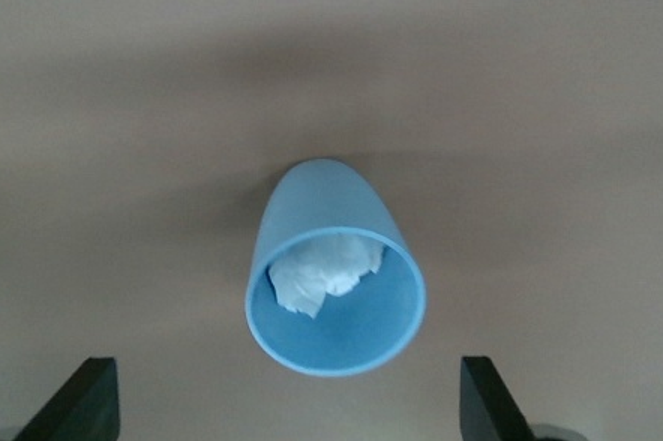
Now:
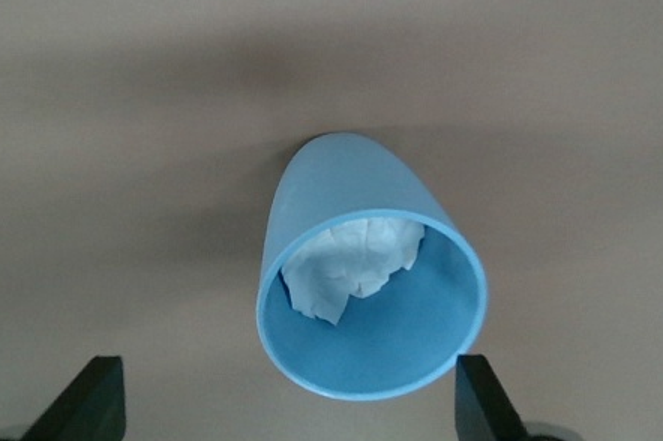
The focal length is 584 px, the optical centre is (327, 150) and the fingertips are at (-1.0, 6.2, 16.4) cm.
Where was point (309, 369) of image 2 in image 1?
[290, 351]
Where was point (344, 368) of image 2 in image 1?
[318, 350]
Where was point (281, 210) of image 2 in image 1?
[267, 225]
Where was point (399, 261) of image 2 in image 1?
[367, 266]
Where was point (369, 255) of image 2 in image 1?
[342, 261]
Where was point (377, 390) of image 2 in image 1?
[343, 367]
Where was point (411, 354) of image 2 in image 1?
[372, 339]
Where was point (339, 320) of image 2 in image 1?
[317, 313]
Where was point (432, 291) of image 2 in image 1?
[388, 292]
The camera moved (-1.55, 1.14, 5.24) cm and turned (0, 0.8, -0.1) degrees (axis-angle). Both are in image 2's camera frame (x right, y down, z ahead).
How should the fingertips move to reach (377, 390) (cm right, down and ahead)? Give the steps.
Match in image 1: (343, 367)
Lens distortion: small
With the camera's turn undone = (343, 367) rotated by (0, -0.8, 0.1) degrees = (334, 367)
Parallax in x = 334 - 377 = -43 px
Pixels from centre = 334 - 327 = 7 px
Depth = (focal length · move right - pixels from centre · move ahead) / parallax = (584 · (-1.55) - 7 · 5.24) / (-43) = (-905.2 - 36.68) / (-43) = -941.88 / (-43) = 21.9 cm
Right of the camera = (x - centre x) · depth / focal length = (377 - 327) · 21.9 / 584 = 1.9 cm
Down from the camera = (y - centre y) · depth / focal length = (390 - 150) · 21.9 / 584 = 9.0 cm
Offset = (right, down, depth) - fingertips = (1.9, 9.0, 21.9) - (-1.0, 6.2, 16.4) = (2.9, 2.8, 5.5) cm
Between the fingers? no
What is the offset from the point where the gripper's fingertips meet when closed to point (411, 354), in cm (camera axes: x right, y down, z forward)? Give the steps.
Match in image 1: (372, 339)
Lens distortion: small
With the camera's turn undone = (372, 339) rotated by (0, -0.8, 0.1) degrees = (363, 339)
Parallax in x = 363 - 411 = -48 px
Pixels from centre = 363 - 327 = 36 px
Depth = (focal length · move right - pixels from centre · move ahead) / parallax = (584 · (-1.55) - 36 · 5.24) / (-48) = (-905.2 - 188.64) / (-48) = -1093.84 / (-48) = 22.8 cm
Right of the camera = (x - centre x) · depth / focal length = (411 - 327) · 22.8 / 584 = 3.3 cm
Down from the camera = (y - centre y) · depth / focal length = (354 - 150) · 22.8 / 584 = 8.0 cm
Offset = (right, down, depth) - fingertips = (3.3, 8.0, 22.8) - (-1.0, 6.2, 16.4) = (4.3, 1.8, 6.4) cm
Between the fingers? no
